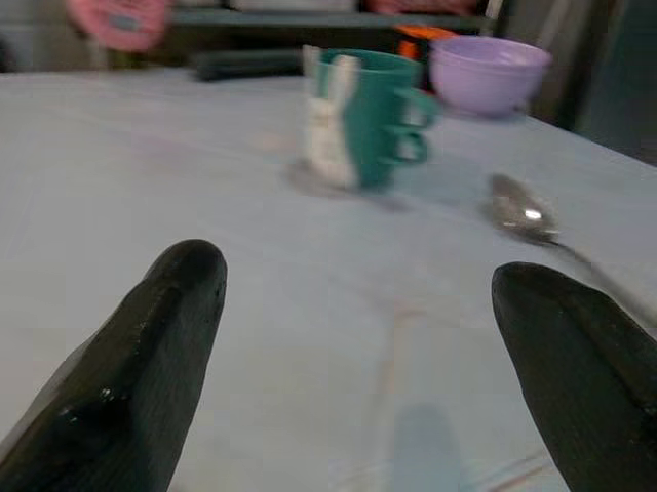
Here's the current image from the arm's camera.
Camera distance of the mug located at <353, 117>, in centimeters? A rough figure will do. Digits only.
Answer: 28
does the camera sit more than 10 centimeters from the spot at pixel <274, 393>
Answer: yes
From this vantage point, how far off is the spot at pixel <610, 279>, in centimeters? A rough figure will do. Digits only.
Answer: 26
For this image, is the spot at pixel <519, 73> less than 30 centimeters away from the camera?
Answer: no
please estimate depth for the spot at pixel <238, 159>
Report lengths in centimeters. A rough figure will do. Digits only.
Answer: 37
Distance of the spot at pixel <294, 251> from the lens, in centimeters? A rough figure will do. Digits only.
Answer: 26
